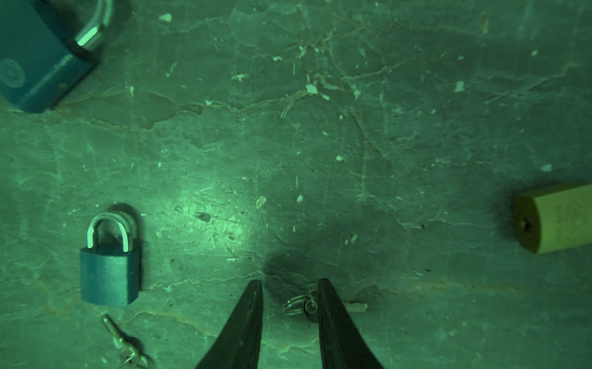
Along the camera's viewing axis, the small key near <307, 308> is 10.6 cm out.
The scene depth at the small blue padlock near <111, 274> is 9.8 cm.
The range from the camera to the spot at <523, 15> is 8.6 cm.
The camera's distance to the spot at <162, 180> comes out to 10.2 cm.
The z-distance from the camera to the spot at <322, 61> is 9.2 cm.
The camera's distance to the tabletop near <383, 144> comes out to 9.5 cm.
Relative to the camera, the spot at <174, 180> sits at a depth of 10.1 cm.
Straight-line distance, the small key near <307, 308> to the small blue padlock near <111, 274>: 9.6 cm.
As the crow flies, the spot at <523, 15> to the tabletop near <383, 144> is 7.4 cm.
